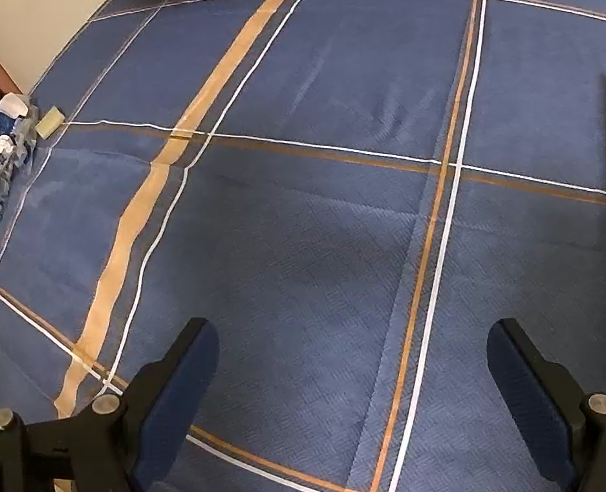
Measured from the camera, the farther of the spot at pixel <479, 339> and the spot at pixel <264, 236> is the spot at pixel <264, 236>.
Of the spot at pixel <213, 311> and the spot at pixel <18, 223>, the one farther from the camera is the spot at pixel <18, 223>.
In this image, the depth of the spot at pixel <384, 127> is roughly 28 centimeters.
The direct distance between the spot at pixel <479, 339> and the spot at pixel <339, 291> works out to 9 centimeters.
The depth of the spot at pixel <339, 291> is 24 centimeters.
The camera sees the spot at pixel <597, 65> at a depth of 25 centimeters.
